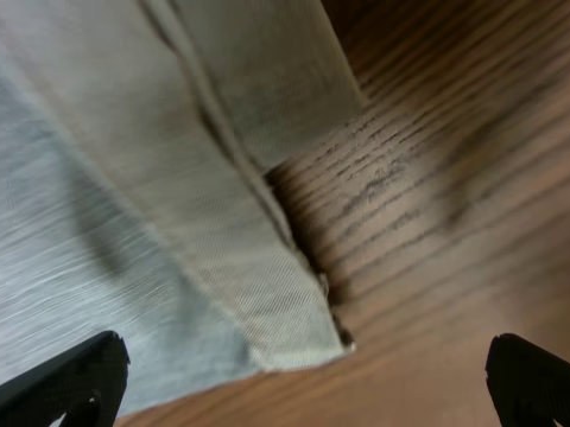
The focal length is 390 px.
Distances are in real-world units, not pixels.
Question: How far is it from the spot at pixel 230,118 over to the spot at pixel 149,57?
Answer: Roughly 1.7 cm.

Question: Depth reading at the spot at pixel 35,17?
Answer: Roughly 6.8 cm.

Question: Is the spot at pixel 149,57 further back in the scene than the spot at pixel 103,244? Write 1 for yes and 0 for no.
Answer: 0

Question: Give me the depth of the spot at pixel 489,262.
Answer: Roughly 11.3 cm.

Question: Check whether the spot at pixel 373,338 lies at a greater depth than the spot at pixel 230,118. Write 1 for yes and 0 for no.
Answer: 1

